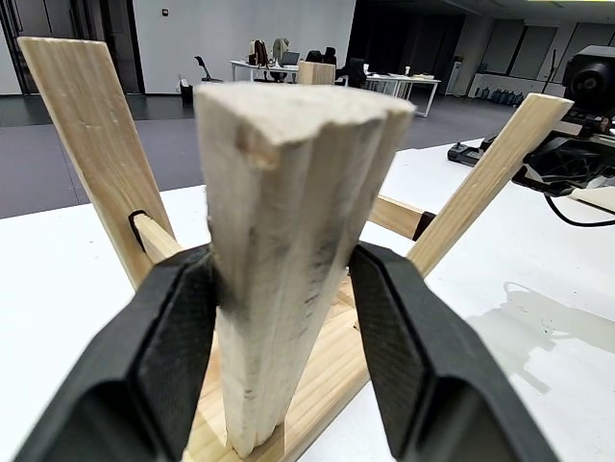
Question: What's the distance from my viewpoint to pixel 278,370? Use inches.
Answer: approximately 4.4 inches

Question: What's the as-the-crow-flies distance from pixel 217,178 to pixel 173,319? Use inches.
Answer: approximately 1.3 inches

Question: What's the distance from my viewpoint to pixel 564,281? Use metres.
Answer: approximately 0.396 metres

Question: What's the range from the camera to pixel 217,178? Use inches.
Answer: approximately 2.6 inches

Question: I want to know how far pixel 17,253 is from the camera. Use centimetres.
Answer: approximately 31.2 centimetres

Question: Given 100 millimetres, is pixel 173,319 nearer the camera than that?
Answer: yes

